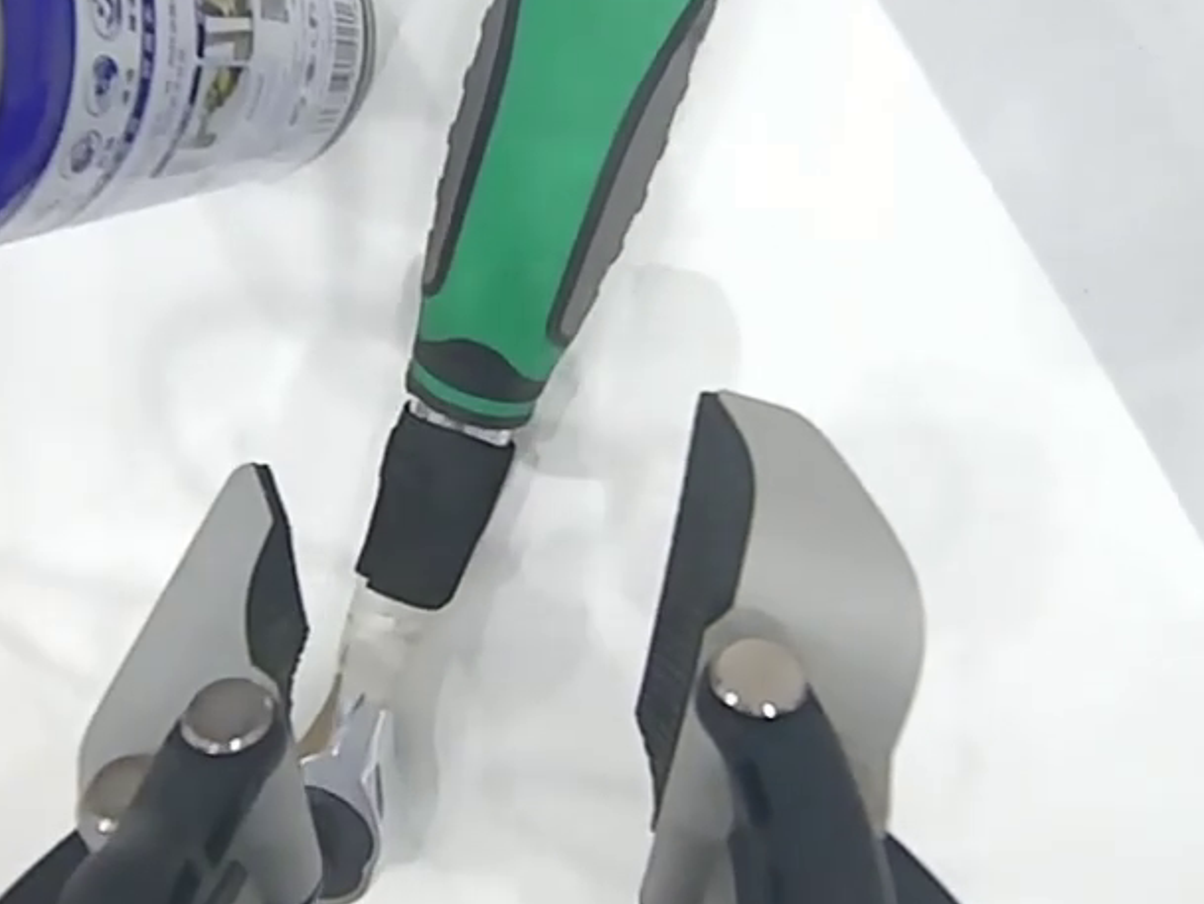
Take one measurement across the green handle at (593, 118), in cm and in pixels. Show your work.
Real size: about 3.0 cm
Opposite edges: (467, 77), (664, 142)
Size in pixels = sqrt((664 - 467)^2 + (142 - 77)^2) = 207 px
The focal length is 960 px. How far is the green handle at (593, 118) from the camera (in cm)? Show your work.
Distance from the camera = focal length * real size / size in pixels = 960 * 3.0 / 207 = 13.9 cm
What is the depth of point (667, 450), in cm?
17.3
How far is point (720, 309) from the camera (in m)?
0.16
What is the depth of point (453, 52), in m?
0.15
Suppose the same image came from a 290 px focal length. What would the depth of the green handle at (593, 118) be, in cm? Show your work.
Distance from the camera = focal length * real size / size in pixels = 290 * 3.0 / 207 = 4.2 cm
